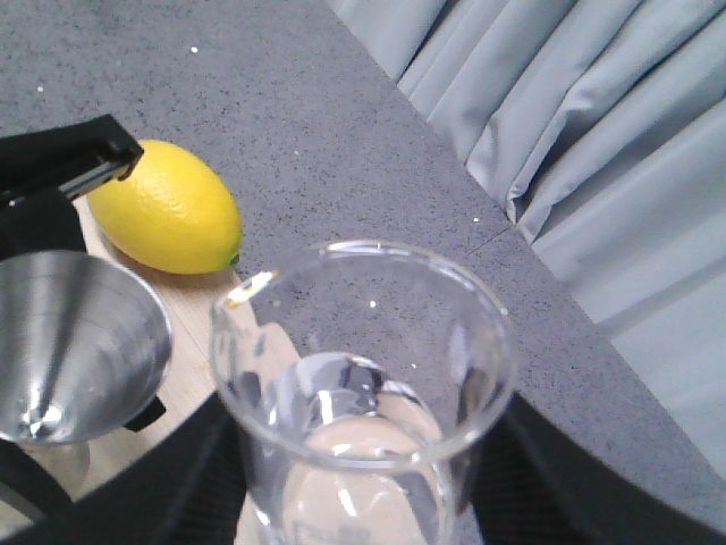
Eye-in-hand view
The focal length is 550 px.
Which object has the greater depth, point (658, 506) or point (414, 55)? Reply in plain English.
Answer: Point (414, 55) is more distant.
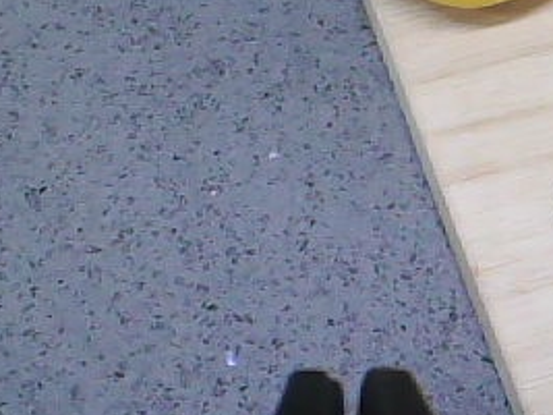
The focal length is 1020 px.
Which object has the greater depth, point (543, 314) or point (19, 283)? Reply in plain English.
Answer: Point (19, 283) is more distant.
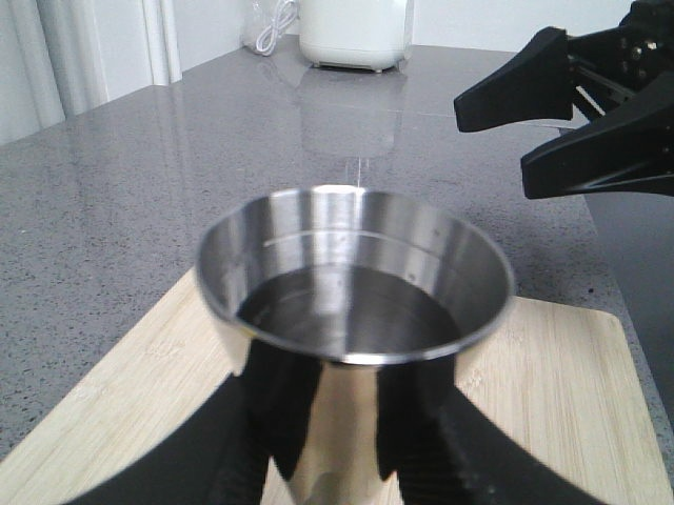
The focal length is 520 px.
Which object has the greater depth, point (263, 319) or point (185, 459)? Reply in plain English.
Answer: Point (263, 319) is more distant.
